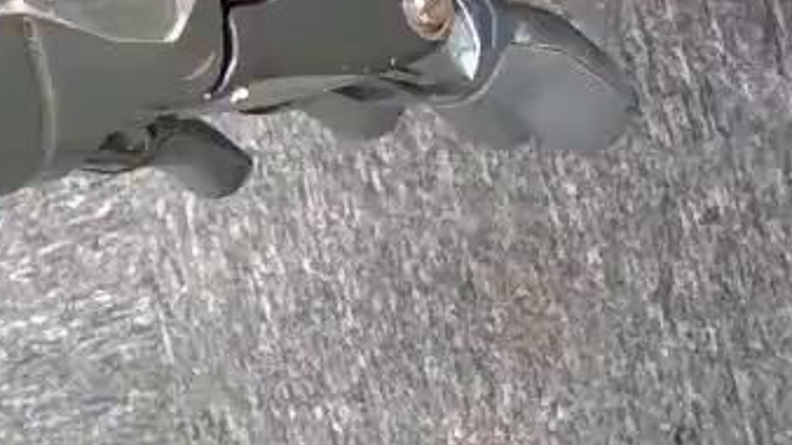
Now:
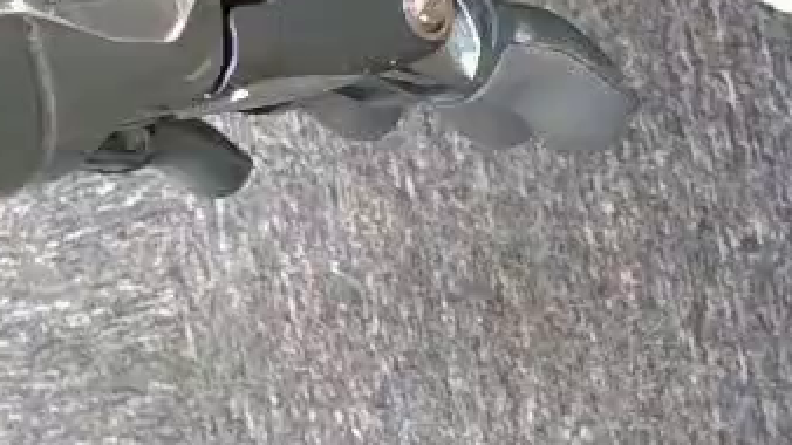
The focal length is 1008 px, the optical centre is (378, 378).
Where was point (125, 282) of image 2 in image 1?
[100, 292]
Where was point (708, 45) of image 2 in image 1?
[660, 24]
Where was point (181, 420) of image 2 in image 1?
[163, 426]
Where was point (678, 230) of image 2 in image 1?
[641, 207]
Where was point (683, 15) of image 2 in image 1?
out of view
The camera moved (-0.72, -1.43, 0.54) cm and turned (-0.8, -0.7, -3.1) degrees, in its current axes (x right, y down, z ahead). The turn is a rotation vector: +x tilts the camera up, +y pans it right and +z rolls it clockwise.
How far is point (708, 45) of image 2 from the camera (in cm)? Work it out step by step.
In image 1: (660, 24)
Lens distortion: small
Without the rotation = (660, 24) rotated by (0.8, 0.7, 3.1) degrees = (694, 23)
Disparity in y = 23 - 45 = -22 px
Pixels from centre = 23 - 378 = -355 px
Depth = (focal length * move down - pixels from centre * move ahead) / disparity = (1008 * (-1.43) - (-355) * 0.54) / (-22) = (-1441.44 - (-191.7)) / (-22) = -1249.74 / (-22) = 56.8 cm
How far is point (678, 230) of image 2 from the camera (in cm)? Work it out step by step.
In image 1: (641, 207)
Lens distortion: small
Without the rotation = (641, 207) rotated by (0.8, 0.7, 3.1) degrees = (664, 207)
Disparity in y = 207 - 230 = -23 px
Pixels from centre = 207 - 378 = -171 px
Depth = (focal length * move down - pixels from centre * move ahead) / disparity = (1008 * (-1.43) - (-171) * 0.54) / (-23) = (-1441.44 - (-92.34)) / (-23) = -1349.1 / (-23) = 58.7 cm
